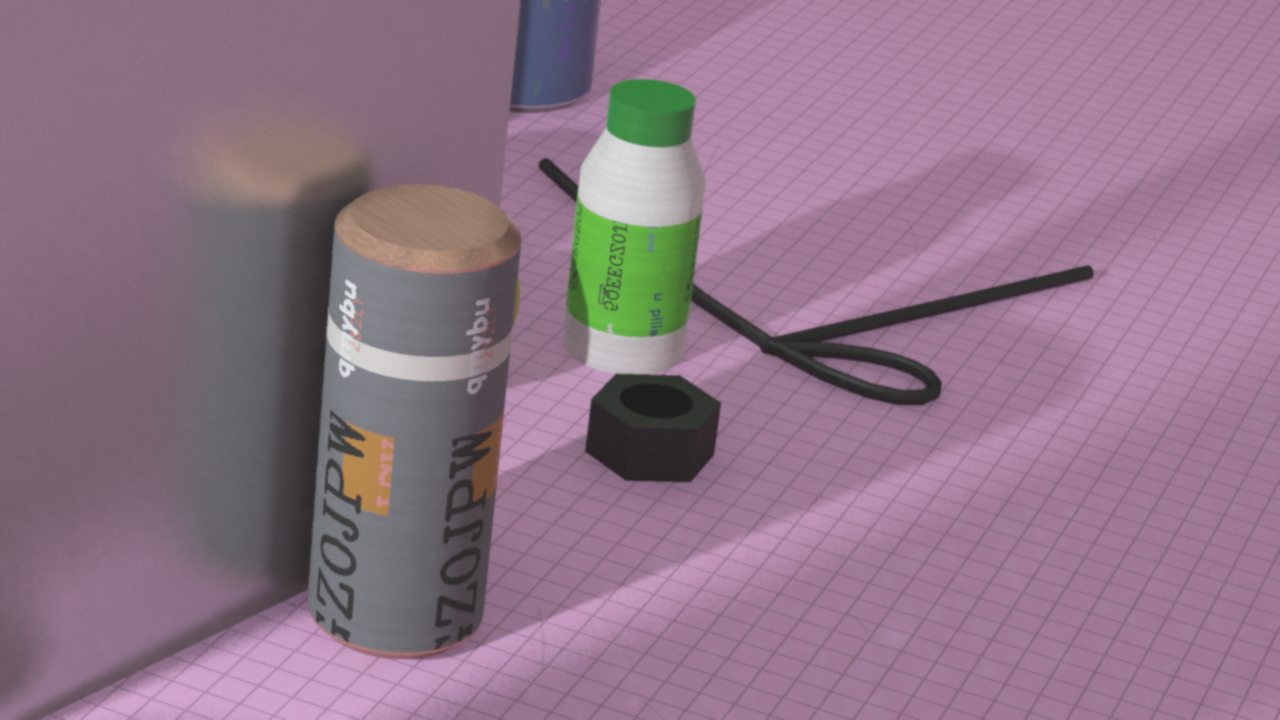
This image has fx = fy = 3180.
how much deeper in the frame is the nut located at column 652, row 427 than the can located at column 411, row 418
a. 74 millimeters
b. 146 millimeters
b. 146 millimeters
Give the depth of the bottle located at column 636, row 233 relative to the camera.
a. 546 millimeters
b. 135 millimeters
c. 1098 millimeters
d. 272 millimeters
c. 1098 millimeters
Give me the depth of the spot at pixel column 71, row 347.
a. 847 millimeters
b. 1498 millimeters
a. 847 millimeters
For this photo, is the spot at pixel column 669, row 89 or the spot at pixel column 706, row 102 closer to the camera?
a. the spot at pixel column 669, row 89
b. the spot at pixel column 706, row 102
a. the spot at pixel column 669, row 89
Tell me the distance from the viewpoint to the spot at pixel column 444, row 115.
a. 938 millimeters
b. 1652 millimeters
a. 938 millimeters
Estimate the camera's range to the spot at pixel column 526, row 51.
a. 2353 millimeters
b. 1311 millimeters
b. 1311 millimeters
